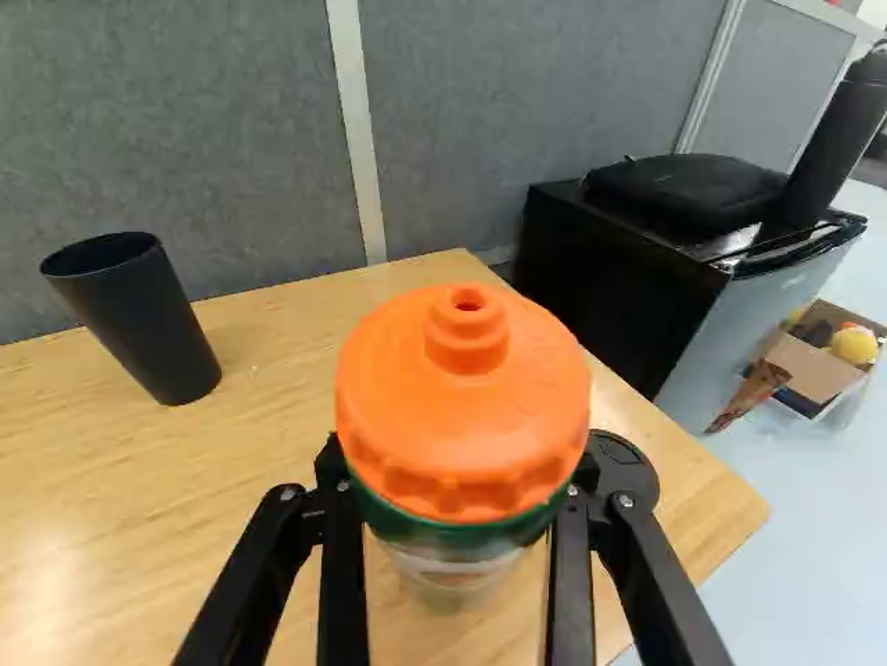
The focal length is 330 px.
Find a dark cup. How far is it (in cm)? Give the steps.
Position in the image: (118, 280)
Edge pixels: (104, 345), (178, 283)
Size in pixels = sqrt((178 - 104)**2 + (345 - 283)**2) = 97 px
True size ~ 8.4 cm
Depth = focal length * true size / size in pixels = 330 * 8.4 / 97 = 28.6 cm
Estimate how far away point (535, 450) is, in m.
0.069
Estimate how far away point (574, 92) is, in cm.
64.3
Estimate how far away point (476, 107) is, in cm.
57.8
